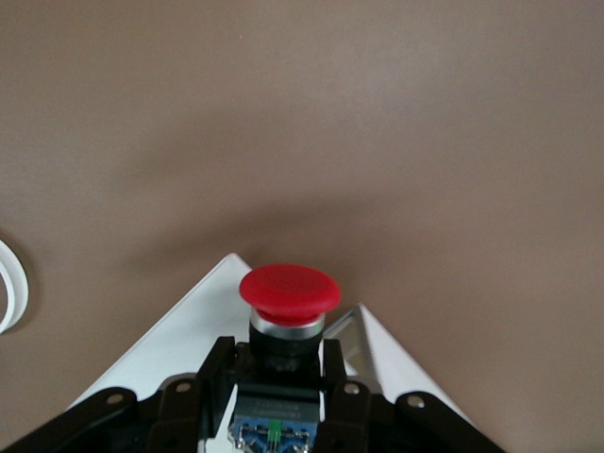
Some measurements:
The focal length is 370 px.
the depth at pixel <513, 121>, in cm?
39.9
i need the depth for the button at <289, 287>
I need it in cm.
13.9
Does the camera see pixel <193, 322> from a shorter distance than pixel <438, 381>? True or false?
True
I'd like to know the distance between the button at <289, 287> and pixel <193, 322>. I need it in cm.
19.9
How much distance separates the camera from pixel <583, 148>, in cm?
40.2
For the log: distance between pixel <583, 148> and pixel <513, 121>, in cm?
8.5
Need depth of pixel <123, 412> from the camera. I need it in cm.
10.5
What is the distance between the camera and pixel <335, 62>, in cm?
39.5
